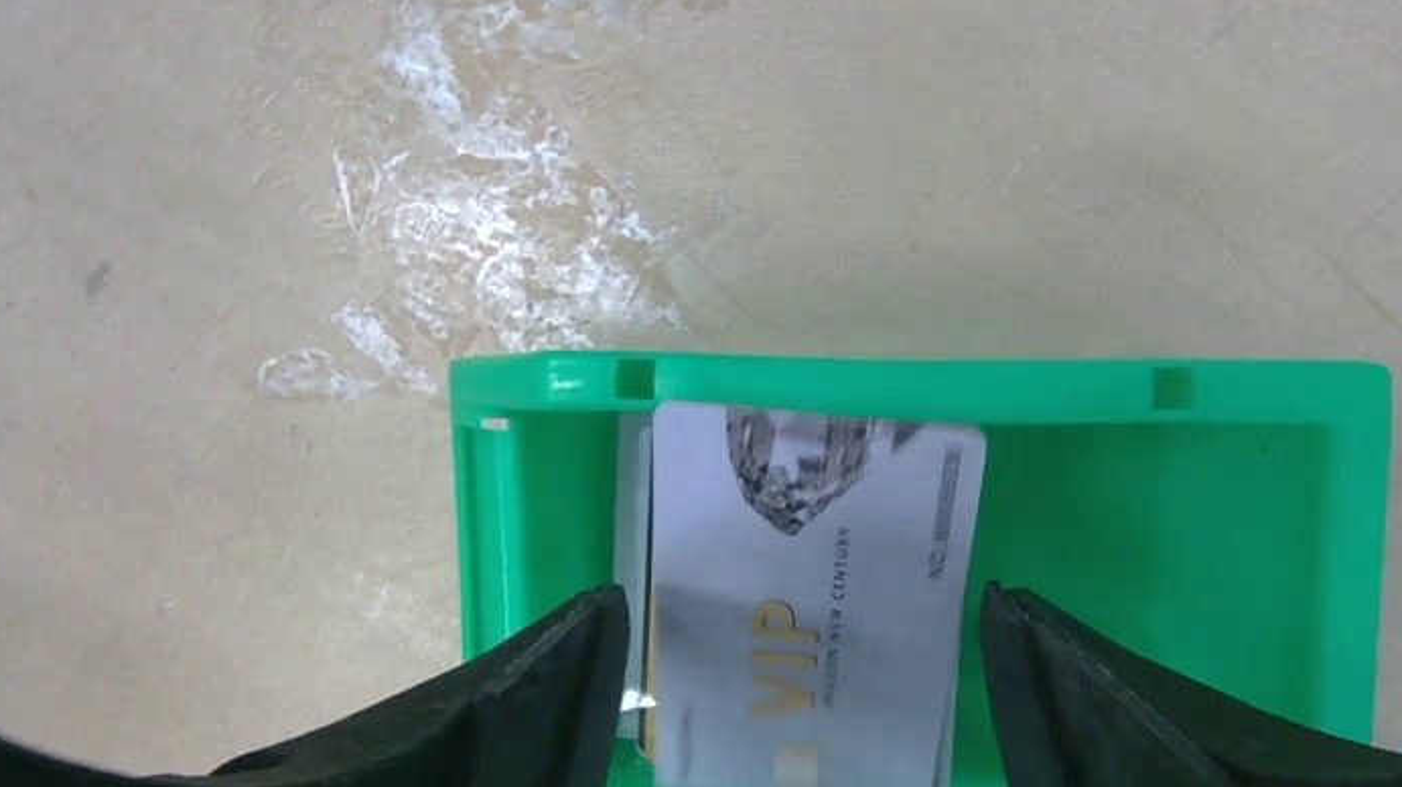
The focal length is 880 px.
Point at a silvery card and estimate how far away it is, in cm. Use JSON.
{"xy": [810, 506], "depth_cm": 14.5}
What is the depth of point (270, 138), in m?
0.231
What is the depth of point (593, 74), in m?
0.225
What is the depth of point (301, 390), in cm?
23.4
